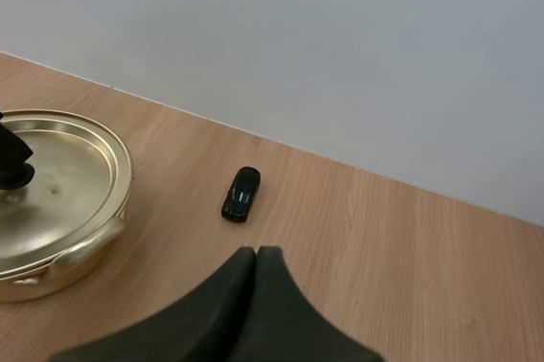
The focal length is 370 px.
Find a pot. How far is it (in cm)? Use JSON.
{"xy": [64, 201], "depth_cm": 28.1}
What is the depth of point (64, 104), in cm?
45.9
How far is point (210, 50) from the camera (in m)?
0.423
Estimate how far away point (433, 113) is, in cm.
40.6
